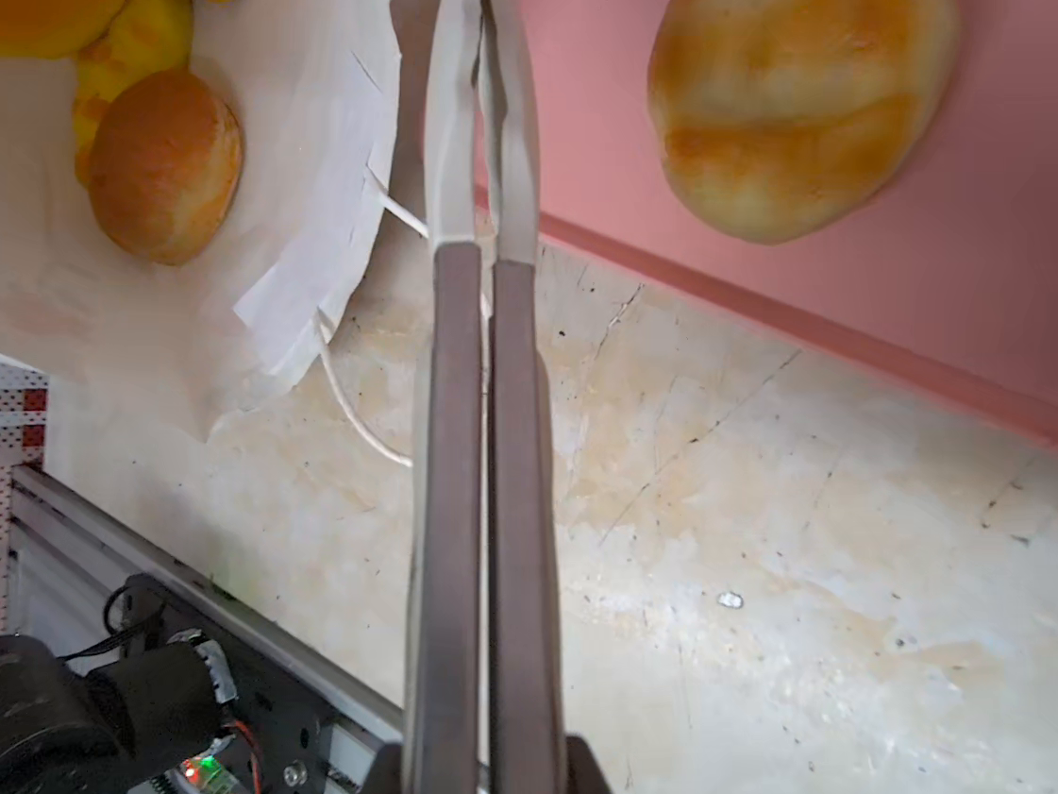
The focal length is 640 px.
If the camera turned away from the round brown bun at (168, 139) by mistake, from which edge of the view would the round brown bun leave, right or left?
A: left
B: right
A
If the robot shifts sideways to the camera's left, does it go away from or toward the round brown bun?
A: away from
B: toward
B
